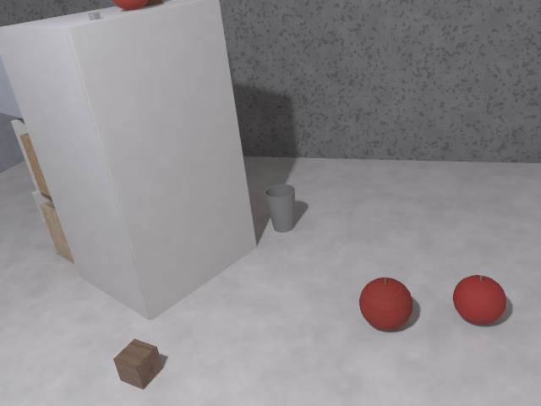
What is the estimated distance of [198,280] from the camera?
938 mm

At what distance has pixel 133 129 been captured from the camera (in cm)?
75.7

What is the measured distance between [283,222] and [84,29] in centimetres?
57.4

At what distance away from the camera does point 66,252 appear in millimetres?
1068

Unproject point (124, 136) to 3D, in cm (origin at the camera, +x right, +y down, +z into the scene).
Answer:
(-22.4, -10.2, 74.9)

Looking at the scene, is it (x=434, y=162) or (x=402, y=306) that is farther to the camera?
(x=434, y=162)

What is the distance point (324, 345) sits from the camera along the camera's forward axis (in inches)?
30.29

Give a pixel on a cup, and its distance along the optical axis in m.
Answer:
(281, 206), 1.056 m

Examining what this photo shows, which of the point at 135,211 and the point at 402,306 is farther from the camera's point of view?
the point at 135,211

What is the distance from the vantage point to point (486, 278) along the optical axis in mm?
759

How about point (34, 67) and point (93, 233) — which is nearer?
point (34, 67)

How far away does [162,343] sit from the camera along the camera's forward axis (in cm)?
81.6

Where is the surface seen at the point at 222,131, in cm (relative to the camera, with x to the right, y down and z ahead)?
(-8.8, -13.2, 90.0)

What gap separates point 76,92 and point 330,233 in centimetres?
59.5

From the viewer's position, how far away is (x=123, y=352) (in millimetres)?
741

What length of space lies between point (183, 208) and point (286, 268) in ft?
0.80

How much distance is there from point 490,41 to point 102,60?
0.91m

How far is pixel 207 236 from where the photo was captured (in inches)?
36.65
